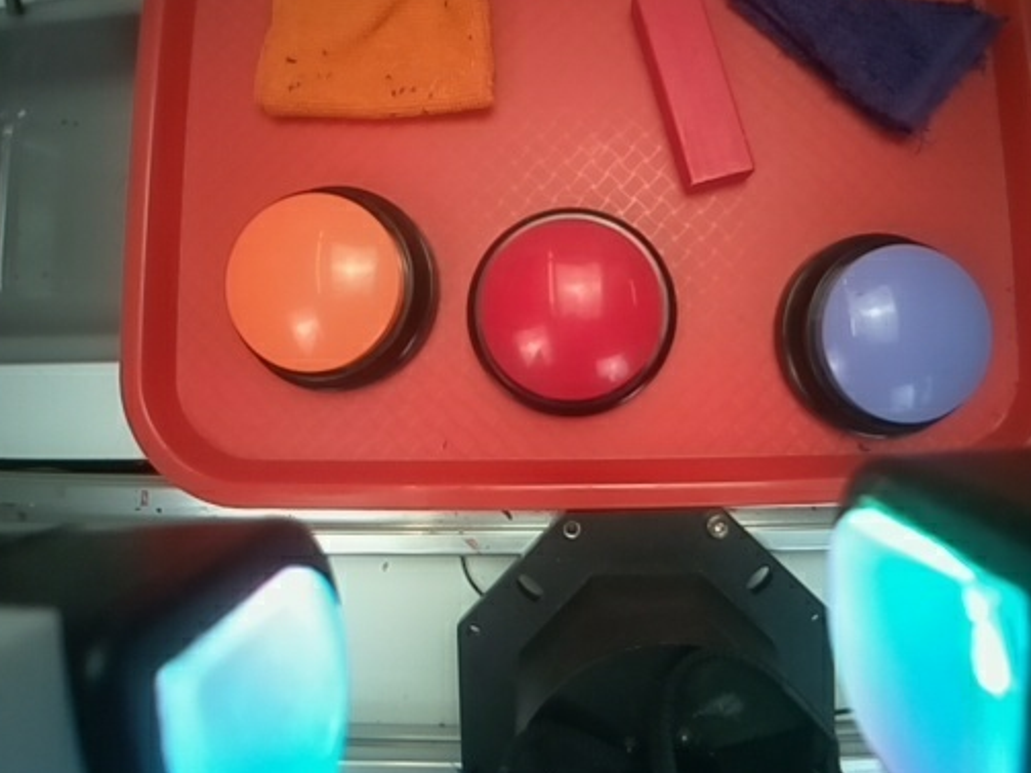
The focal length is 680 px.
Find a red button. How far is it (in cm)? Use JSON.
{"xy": [576, 312], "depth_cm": 26.3}
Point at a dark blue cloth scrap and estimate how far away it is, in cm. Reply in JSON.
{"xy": [872, 37], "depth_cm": 29.1}
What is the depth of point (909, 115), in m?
0.29
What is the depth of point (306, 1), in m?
0.30
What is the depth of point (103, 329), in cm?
30.1
